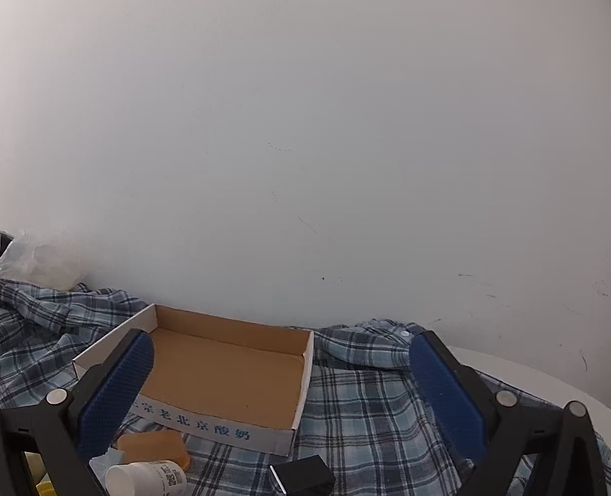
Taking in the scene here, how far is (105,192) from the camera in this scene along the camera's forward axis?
17.90 inches

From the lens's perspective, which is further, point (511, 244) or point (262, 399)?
point (511, 244)

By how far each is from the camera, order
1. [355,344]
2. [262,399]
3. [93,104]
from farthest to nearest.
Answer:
[93,104]
[355,344]
[262,399]

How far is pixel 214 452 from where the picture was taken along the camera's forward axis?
0.714ft

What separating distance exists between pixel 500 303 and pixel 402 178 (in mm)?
308

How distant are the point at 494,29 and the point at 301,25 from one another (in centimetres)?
37.6

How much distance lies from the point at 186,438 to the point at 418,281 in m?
0.41

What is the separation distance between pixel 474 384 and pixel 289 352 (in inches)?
13.78

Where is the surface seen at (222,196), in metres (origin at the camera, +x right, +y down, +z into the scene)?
(-0.128, -0.080, 0.457)

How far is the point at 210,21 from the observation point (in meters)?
0.40

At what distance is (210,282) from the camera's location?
0.48 metres

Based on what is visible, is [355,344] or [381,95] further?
[381,95]

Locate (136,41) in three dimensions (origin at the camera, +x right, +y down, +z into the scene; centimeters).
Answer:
(-30.1, -38.1, 39.8)

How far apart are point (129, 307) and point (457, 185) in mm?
569

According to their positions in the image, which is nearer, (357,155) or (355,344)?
(355,344)

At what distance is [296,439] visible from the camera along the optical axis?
0.25 metres

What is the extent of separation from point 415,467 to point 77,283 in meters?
0.60

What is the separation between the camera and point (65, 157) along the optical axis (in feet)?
1.44

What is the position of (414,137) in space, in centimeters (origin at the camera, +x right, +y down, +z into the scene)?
(17.4, -17.3, 43.7)

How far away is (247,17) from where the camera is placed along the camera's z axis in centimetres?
39.5

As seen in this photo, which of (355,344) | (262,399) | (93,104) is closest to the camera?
(262,399)

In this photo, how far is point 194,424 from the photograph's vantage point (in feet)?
0.74

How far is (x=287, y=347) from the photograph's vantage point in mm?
396
